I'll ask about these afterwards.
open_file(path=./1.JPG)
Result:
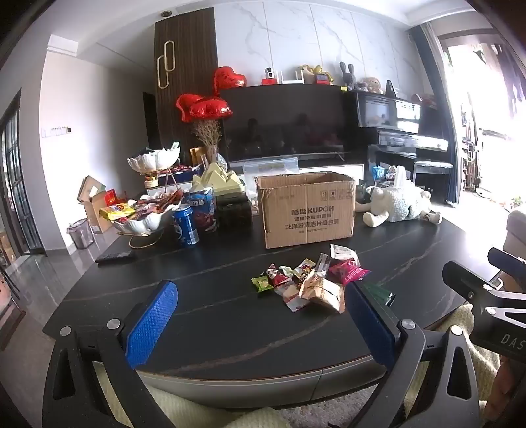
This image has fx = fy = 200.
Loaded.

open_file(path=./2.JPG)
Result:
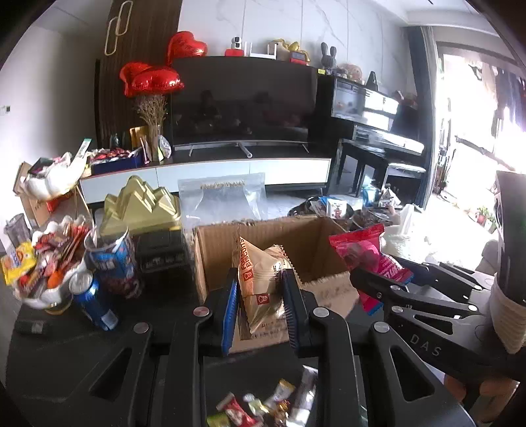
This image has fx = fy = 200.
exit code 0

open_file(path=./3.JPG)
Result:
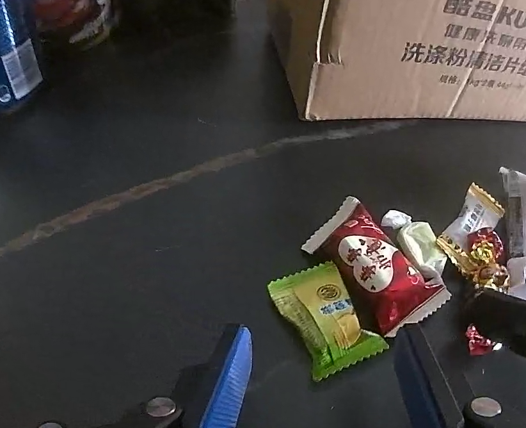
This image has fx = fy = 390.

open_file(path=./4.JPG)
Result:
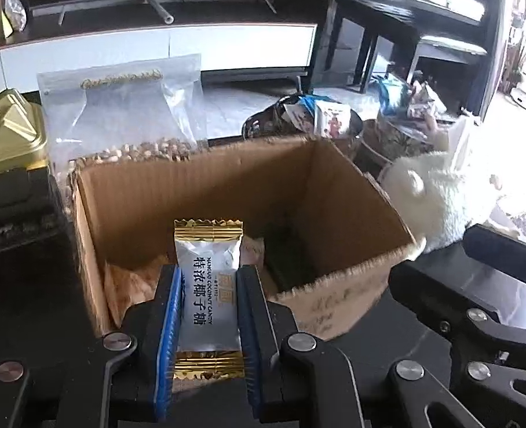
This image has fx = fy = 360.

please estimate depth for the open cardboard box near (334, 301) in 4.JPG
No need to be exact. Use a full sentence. The picture puts the open cardboard box near (334, 301) in 4.JPG at a depth of 252 millimeters.
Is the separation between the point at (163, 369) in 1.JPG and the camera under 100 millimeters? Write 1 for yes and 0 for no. 0
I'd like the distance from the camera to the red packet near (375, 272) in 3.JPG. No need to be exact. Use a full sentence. The distance between the lens and the red packet near (375, 272) in 3.JPG is 151 millimeters.
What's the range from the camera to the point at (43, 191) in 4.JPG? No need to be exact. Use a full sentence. Along the camera's viewing axis, the point at (43, 191) in 4.JPG is 320 millimeters out.
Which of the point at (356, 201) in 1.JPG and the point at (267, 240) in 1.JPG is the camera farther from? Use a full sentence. Ranking the point at (356, 201) in 1.JPG and the point at (267, 240) in 1.JPG by depth, the farther comes out as the point at (356, 201) in 1.JPG.
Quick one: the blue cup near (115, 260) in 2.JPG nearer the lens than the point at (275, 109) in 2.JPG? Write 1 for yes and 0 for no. 1
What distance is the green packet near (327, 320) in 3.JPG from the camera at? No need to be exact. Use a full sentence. Seen from the camera, the green packet near (327, 320) in 3.JPG lies at a depth of 144 millimeters.
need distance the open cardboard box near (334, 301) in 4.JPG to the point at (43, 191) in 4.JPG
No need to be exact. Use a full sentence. The distance separating the open cardboard box near (334, 301) in 4.JPG and the point at (43, 191) in 4.JPG is roughly 301 millimeters.
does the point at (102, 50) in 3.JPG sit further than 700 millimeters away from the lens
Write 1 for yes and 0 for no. 0
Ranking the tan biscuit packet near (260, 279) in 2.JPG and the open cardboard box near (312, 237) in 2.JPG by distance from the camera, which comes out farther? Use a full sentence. Ranking the tan biscuit packet near (260, 279) in 2.JPG and the open cardboard box near (312, 237) in 2.JPG by depth, the farther comes out as the open cardboard box.
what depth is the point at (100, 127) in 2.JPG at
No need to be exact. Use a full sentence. Measured from the camera, the point at (100, 127) in 2.JPG is 1141 millimeters away.
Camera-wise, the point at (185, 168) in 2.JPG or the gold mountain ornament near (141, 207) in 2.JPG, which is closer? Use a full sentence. From the camera's viewpoint, the closer of the point at (185, 168) in 2.JPG and the gold mountain ornament near (141, 207) in 2.JPG is the gold mountain ornament near (141, 207) in 2.JPG.
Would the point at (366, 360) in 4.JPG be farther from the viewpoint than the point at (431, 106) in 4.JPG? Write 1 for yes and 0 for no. 0
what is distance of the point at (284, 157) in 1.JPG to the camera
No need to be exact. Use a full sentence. The point at (284, 157) in 1.JPG appears at a camera distance of 1859 millimeters.
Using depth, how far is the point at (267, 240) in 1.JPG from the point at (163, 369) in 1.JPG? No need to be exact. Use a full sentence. The distance of the point at (267, 240) in 1.JPG from the point at (163, 369) in 1.JPG is about 352 millimeters.
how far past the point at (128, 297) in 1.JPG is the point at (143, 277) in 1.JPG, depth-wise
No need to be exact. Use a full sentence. The distance from the camera to the point at (143, 277) in 1.JPG exceeds that to the point at (128, 297) in 1.JPG by 65 millimeters.
